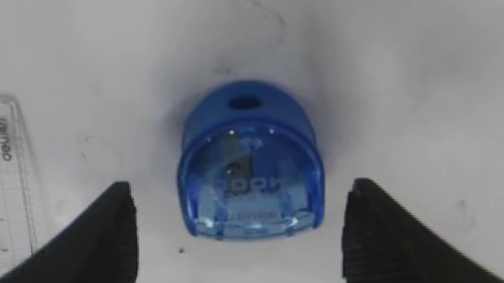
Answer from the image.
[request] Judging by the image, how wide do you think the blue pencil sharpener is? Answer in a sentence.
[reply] The real width of the blue pencil sharpener is roughly 0.034m.
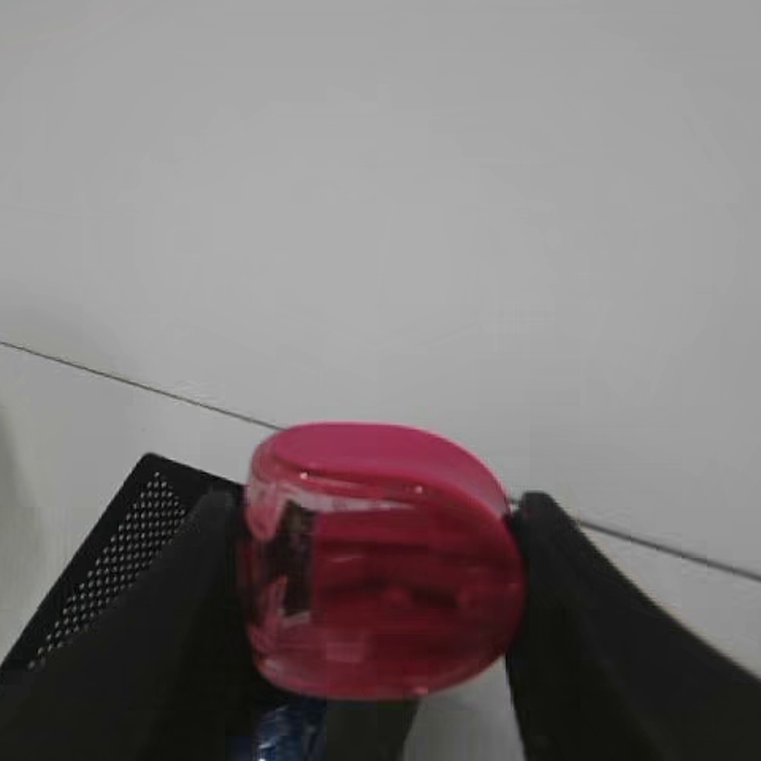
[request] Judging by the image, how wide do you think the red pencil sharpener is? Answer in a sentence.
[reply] The real width of the red pencil sharpener is roughly 0.036m.
